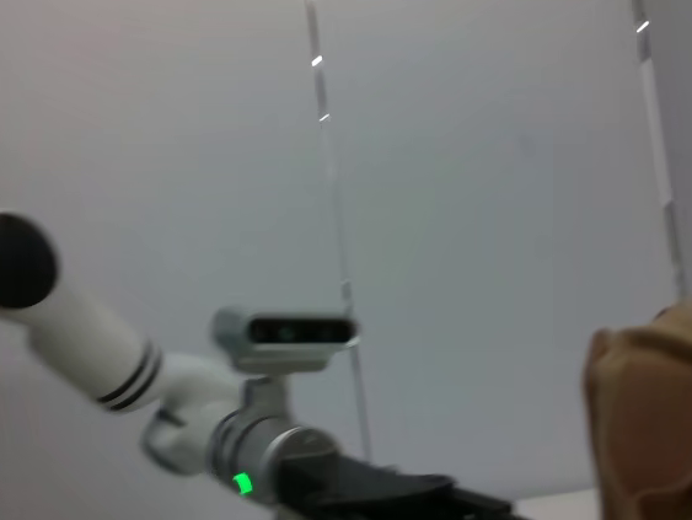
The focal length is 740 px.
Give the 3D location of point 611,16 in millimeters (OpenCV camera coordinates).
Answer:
(336, -308, 947)

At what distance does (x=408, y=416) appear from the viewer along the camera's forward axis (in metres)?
0.916

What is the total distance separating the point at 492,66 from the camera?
3.070ft

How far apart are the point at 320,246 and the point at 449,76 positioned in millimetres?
267

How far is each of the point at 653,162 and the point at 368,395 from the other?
0.465 metres

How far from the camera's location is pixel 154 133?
0.906m

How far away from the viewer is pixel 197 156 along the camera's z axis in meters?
0.909

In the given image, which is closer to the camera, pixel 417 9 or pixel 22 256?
pixel 22 256

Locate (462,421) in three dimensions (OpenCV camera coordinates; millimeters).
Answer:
(145, 200, 919)

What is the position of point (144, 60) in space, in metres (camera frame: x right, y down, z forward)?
(-0.242, -0.239, 0.910)

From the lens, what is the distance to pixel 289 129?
3.008ft

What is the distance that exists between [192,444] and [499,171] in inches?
20.94

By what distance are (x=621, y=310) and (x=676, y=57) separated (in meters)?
0.313

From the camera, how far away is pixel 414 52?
931 mm

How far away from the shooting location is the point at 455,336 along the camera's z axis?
36.29 inches

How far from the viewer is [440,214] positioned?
3.033ft

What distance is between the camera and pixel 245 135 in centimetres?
91.3

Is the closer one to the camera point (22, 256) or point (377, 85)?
point (22, 256)

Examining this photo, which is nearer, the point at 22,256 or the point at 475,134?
the point at 22,256

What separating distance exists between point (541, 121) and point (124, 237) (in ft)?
1.746

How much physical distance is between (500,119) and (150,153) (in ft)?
1.418
